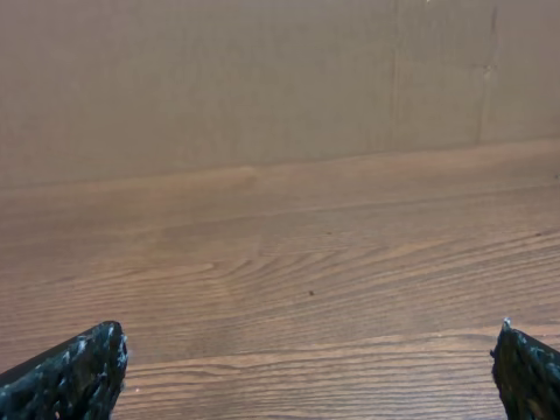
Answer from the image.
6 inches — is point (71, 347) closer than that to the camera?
yes
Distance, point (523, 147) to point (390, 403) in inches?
19.9 inches
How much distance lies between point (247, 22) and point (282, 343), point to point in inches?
17.1 inches
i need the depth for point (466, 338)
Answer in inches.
11.1 inches
